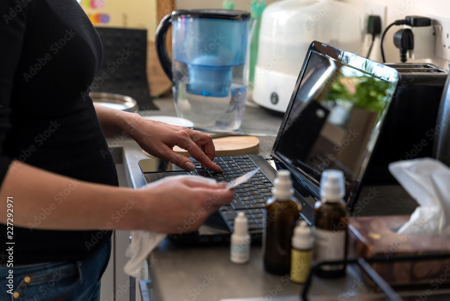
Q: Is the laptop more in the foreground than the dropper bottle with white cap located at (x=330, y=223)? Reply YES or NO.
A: NO
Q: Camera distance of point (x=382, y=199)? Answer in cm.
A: The camera is 117.5 cm from point (x=382, y=199).
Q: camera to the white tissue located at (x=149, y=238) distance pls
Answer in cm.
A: Roughly 98.5 cm.
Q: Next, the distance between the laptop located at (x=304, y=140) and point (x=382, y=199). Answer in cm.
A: It comes to 17.4 cm.
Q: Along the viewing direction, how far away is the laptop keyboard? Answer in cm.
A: 114.9 cm or so.
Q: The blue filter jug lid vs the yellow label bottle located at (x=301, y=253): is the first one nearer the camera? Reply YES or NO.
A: NO
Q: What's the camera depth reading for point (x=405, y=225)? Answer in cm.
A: Estimated at 93.7 cm.
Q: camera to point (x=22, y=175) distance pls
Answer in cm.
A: I'd estimate 90.0 cm.
